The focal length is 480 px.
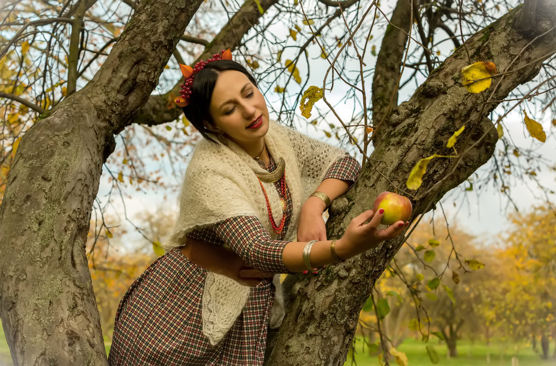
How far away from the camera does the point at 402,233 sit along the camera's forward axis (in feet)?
5.04

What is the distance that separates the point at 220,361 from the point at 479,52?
1.33 metres

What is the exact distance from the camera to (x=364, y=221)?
1.13 m

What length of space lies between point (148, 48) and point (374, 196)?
3.21 feet

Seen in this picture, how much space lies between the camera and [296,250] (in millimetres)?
1236

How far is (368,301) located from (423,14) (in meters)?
1.80

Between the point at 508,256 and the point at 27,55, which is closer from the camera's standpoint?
the point at 27,55

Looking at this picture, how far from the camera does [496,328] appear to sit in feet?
36.5

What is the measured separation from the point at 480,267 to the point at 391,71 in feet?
3.78

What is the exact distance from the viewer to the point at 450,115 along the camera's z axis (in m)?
1.53

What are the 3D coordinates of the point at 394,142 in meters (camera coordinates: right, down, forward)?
(0.38, -0.13, 1.58)

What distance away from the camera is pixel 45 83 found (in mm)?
2895

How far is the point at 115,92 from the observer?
5.69 ft

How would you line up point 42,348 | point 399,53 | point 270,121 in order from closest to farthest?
point 42,348 < point 270,121 < point 399,53

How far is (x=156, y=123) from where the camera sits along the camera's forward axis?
2.78m

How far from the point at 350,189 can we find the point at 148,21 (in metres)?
0.96

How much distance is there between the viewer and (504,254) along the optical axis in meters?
9.82

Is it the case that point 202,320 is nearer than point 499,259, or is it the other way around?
point 202,320

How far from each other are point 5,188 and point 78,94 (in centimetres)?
40

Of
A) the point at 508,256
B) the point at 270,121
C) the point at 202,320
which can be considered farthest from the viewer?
the point at 508,256

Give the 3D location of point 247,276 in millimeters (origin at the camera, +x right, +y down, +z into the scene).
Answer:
(-102, 309, 1604)

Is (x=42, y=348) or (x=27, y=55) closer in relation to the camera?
(x=42, y=348)

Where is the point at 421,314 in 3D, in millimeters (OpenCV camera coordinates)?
(3180, 2929, 10719)
